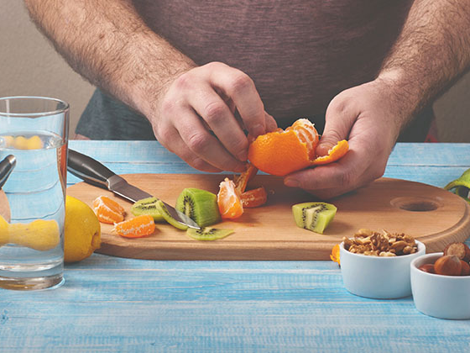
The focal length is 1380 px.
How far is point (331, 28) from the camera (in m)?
1.866
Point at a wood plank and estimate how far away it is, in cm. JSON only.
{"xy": [279, 221], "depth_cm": 128.9}
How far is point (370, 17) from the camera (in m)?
1.886
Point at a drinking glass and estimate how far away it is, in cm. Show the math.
Location: (25, 190)
Edges: (25, 97), (25, 288)
Apparent size = 288 - 97 = 191 px
Physical size ~ 15.8 cm
Depth = focal length * physical size / apparent size = 1380 * 15.8 / 191 = 114.2 cm
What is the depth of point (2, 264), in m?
1.140
